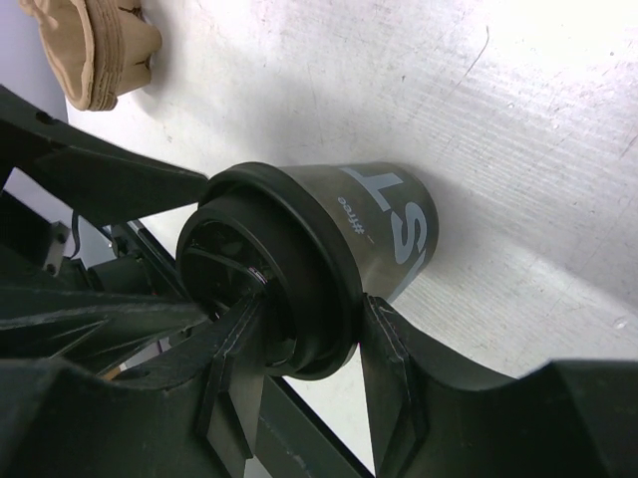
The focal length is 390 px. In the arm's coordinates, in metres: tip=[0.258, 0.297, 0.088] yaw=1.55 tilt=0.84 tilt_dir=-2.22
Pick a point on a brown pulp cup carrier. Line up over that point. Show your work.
Brown pulp cup carrier: pixel (98, 44)
Spot straight below the gripper: (422, 224)
Gap right in the picture ≈ -0.246 m
Gap up in the picture ≈ 0.092 m
Picture right, in the arm's axes = (cos(yaw), sin(yaw)) = (cos(1.55), sin(1.55)) = (0.021, 1.000)
Picture up, in the arm's axes = (-sin(yaw), cos(yaw)) = (-1.000, 0.021)
Move = gap right × picture right + gap up × picture up = -0.246 × (0.021, 1.000) + 0.092 × (-1.000, 0.021) = (-0.097, -0.244) m
New position = tip + move = (0.258, 0.297) + (-0.097, -0.244) = (0.161, 0.053) m
Distance to move = √((-0.097)² + (-0.244)²) = 0.263 m
Lined up already (within 0.02 m)? 0.263 ≥ 0.02, so no
